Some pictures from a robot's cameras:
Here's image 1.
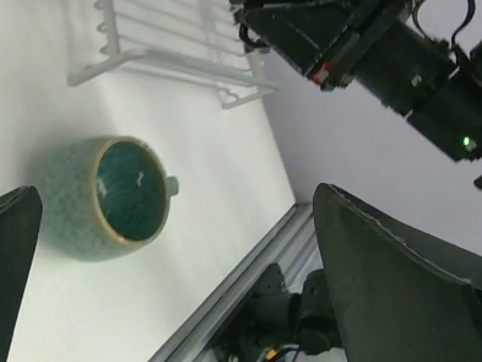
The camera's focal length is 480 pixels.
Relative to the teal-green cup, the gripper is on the right.
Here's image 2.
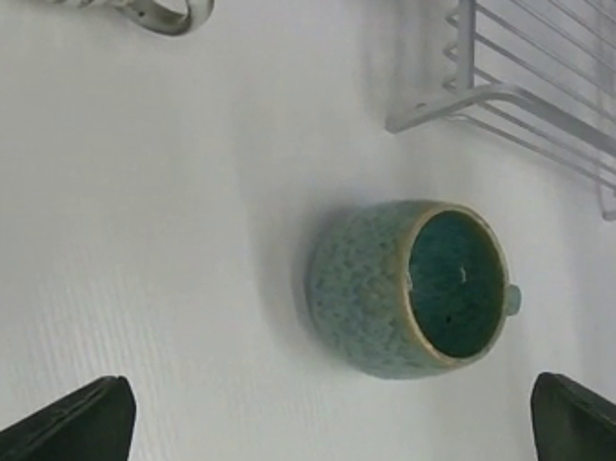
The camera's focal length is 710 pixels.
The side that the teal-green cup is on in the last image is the right.
